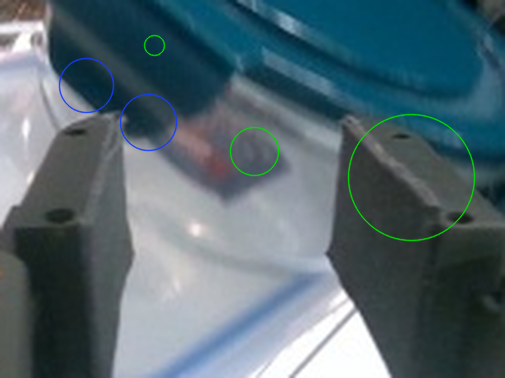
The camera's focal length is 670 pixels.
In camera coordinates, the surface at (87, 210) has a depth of 0.081 metres.
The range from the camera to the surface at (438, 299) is 0.086 metres.
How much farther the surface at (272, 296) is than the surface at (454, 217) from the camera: 0.107 metres.
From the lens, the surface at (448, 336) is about 0.088 metres away.
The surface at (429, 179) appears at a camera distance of 0.093 metres.
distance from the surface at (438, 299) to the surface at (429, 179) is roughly 0.017 metres
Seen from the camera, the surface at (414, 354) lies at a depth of 0.089 metres.
